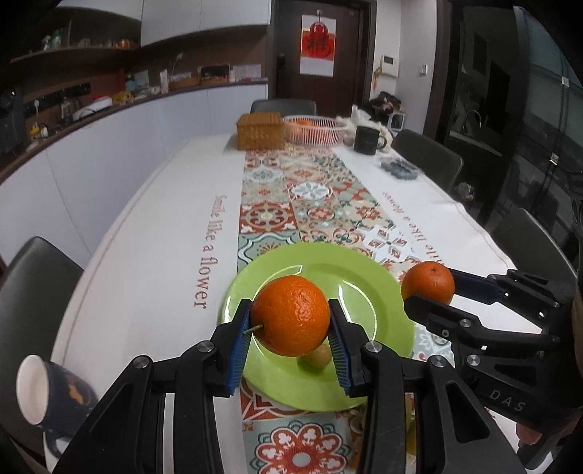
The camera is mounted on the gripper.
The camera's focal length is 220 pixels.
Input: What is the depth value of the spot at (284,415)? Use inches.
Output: Approximately 6.7 inches.
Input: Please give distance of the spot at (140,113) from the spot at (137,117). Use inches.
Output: approx 2.4 inches
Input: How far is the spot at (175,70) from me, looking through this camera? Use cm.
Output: Estimated at 130.6 centimeters.
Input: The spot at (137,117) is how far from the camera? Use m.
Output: I'd estimate 1.048 meters.
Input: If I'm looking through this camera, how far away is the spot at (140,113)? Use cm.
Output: Looks like 108.3 centimeters.
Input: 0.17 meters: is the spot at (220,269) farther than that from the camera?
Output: yes
